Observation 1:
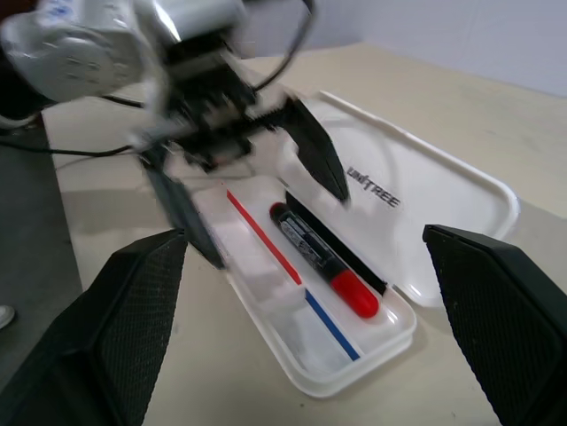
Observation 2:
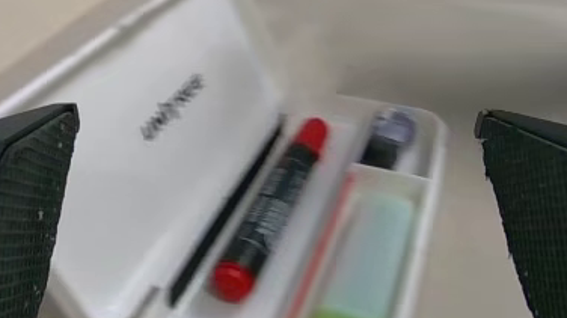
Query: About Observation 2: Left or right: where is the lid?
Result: left
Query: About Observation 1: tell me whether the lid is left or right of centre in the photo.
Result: right
